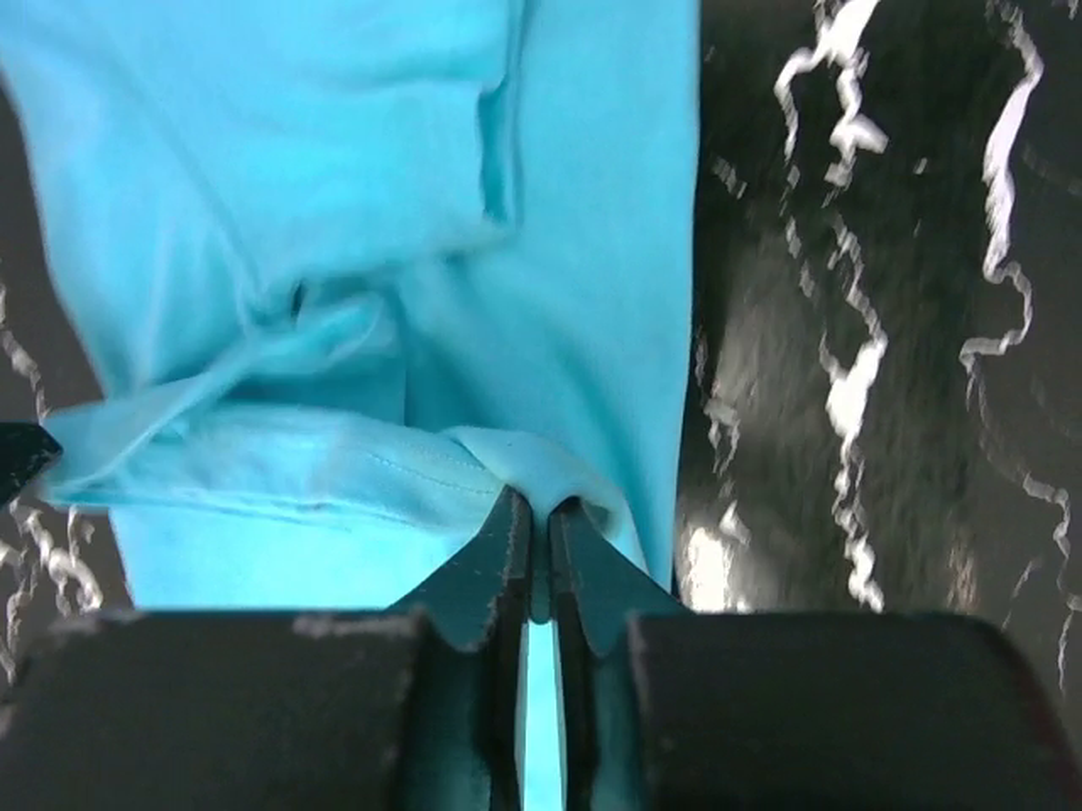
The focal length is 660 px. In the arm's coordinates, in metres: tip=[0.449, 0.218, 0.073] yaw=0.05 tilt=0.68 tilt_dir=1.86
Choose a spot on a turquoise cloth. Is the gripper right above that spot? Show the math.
Turquoise cloth: at (369, 240)
Where the gripper would land: (571, 445)
Gap right in the picture ~ -0.060 m
Gap up in the picture ~ 0.059 m
Picture right, in the arm's axes = (cos(yaw), sin(yaw)) = (cos(0.05), sin(0.05)) = (0.999, 0.050)
Picture up, in the arm's axes = (-sin(yaw), cos(yaw)) = (-0.050, 0.999)
Move = gap right * picture right + gap up * picture up = -0.060 * (0.999, 0.050) + 0.059 * (-0.050, 0.999) = (-0.063, 0.056) m
New position = tip + move = (0.449, 0.218) + (-0.063, 0.056) = (0.386, 0.274) m
Distance to move = sqrt((-0.063)**2 + 0.056**2) = 0.084 m
Lined up (within 0.02 m)? 0.084 >= 0.02, so no
